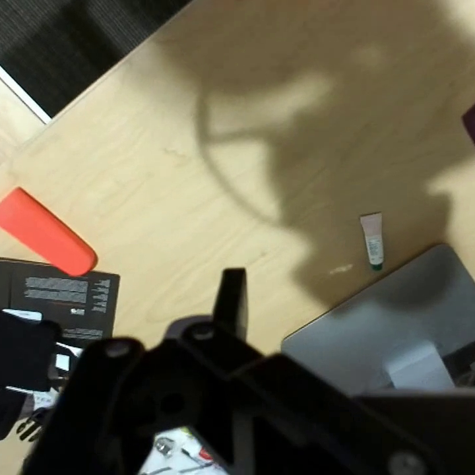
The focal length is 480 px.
which way does the green cap at x=377, y=266 need to move to get to the dark printed card? left or right?
Left.
Given the green cap at x=377, y=266, is the red case at x=43, y=231 left or right of it in the image?
Left.
In terms of width, is the red case at x=43, y=231 smaller than 30 millimetres?
No.
